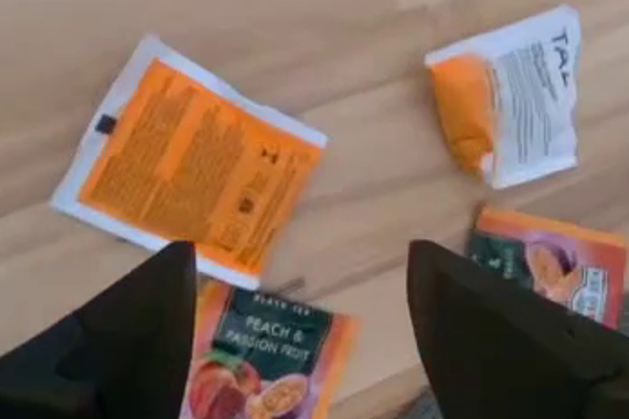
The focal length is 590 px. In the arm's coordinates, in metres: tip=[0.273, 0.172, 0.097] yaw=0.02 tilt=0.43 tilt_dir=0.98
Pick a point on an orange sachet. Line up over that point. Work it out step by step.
Orange sachet: at (194, 160)
Going straight down, the gripper lands at: (207, 224)
Gap right in the picture ≈ -0.005 m
Gap up in the picture ≈ 0.023 m
Picture right, in the arm's axes = (cos(yaw), sin(yaw)) = (cos(0.02), sin(0.02)) = (1.000, 0.020)
Picture up, in the arm's axes = (-sin(yaw), cos(yaw)) = (-0.020, 1.000)
Move = gap right · picture right + gap up · picture up = -0.005 · (1.000, 0.020) + 0.023 · (-0.020, 1.000) = (-0.005, 0.023) m
Goal = tip + move = (0.273, 0.172) + (-0.005, 0.023) = (0.268, 0.195) m
Length of the move = √((-0.005)² + 0.023²) = 0.024 m
Lined up to begin with (within 0.02 m)? 0.024 ≥ 0.02, so no
